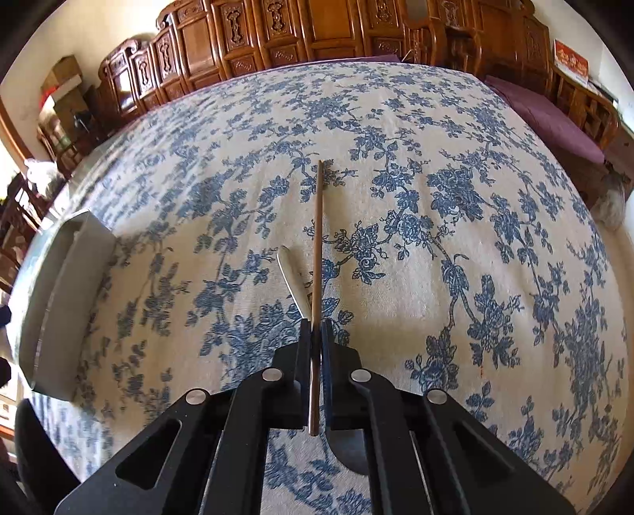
Operator: Estimate the camera's range to the blue-flowered tablecloth located at (456,222). Use cm.
Robot: 15.4 centimeters from the camera.
Operator: Where in the image do you see a thin brown chopstick, and how far from the camera (in cm)?
Robot: (318,238), 15.9 centimeters
Operator: Guess how far the point at (504,340) is from the lens. Use cm.
Robot: About 10.8 centimeters.
Operator: Between the point at (148,301) and the point at (470,406), which is at greater depth?
Robot: It would be the point at (148,301).
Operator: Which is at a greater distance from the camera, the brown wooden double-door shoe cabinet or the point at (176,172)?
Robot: I can't see the brown wooden double-door shoe cabinet here.
Operator: Check whether the camera can see a metal spoon.
Robot: yes
